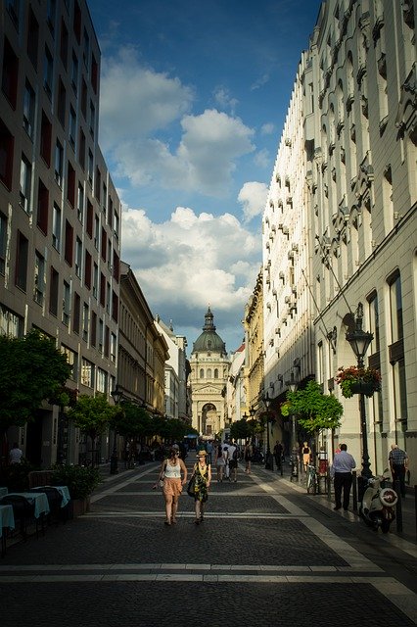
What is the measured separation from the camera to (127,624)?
21.9 ft

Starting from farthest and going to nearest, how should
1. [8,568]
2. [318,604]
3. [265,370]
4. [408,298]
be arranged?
[265,370], [408,298], [8,568], [318,604]

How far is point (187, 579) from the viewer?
8680 mm

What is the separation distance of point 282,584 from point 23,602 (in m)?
3.10

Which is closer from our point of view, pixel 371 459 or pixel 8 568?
pixel 8 568

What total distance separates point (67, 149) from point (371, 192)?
15.7m

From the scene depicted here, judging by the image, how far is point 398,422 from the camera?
23.6 metres

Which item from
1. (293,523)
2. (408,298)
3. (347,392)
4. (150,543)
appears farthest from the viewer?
(408,298)

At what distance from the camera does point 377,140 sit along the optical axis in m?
26.3

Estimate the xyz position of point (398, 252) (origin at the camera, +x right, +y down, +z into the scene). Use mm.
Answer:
(6357, -2043, 22906)

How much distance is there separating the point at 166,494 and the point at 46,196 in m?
19.3

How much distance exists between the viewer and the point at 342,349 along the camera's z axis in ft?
112

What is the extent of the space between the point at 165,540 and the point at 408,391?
40.2ft

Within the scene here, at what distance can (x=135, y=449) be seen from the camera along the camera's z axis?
171 ft

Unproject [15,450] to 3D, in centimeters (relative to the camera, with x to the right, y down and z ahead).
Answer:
(-626, 442, 2222)

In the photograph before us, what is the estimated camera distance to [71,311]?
36.0m

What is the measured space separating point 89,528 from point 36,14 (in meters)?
22.3

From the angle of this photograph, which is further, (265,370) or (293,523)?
(265,370)

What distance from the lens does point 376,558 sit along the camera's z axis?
1043 cm

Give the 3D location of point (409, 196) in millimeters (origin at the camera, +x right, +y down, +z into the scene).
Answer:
(6377, -3708, 21750)

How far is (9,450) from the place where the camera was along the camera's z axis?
2473 cm

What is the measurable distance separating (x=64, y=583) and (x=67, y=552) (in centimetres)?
244

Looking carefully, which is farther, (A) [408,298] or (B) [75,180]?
(B) [75,180]
